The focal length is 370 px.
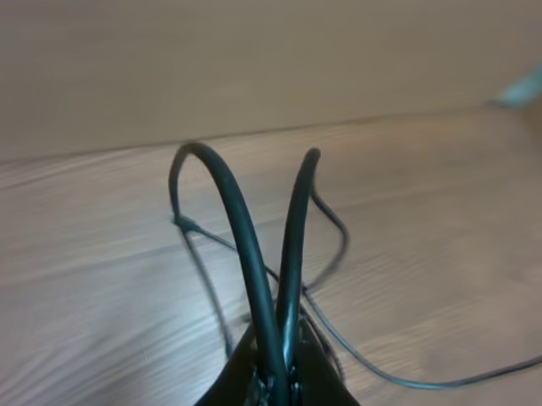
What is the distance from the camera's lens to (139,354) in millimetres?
450

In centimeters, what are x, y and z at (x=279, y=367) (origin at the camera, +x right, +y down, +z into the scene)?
(0.2, 3.3, 7.4)

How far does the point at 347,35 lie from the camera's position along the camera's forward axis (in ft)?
1.59

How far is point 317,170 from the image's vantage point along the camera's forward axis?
24.92 inches

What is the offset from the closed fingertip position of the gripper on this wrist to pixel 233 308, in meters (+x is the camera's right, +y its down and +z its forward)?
(-0.054, 0.110, 0.406)

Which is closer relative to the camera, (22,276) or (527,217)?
(22,276)

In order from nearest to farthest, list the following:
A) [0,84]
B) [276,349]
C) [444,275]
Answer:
[276,349]
[0,84]
[444,275]

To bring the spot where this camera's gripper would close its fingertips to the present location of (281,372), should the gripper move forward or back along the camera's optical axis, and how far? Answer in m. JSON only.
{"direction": "back", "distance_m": 0.022}

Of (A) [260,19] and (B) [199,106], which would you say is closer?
(A) [260,19]

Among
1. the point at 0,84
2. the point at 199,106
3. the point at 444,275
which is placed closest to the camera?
the point at 0,84

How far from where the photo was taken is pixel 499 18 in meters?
0.55

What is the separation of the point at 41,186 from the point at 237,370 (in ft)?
1.75

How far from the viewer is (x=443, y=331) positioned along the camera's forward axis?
1.877ft

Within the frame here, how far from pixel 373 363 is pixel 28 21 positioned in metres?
0.57

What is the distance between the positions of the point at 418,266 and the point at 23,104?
23.79 inches

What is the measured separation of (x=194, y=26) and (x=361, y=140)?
0.39 meters

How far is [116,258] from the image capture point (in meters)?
0.49

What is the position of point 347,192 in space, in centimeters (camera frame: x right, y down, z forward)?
(13.3, -1.9, 63.2)

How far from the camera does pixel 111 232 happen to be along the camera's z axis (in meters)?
0.50

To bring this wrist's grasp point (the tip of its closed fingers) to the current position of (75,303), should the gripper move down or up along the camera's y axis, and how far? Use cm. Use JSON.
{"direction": "down", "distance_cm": 8.9}

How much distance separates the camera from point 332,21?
455 millimetres

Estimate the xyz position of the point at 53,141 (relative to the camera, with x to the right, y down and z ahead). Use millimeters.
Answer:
(-289, -82, 497)

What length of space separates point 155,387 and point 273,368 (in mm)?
435

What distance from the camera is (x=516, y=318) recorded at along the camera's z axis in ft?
2.04

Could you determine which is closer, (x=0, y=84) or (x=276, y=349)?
(x=276, y=349)

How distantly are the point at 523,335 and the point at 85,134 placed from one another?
76.7cm

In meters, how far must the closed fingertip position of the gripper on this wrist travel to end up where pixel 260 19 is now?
0.41
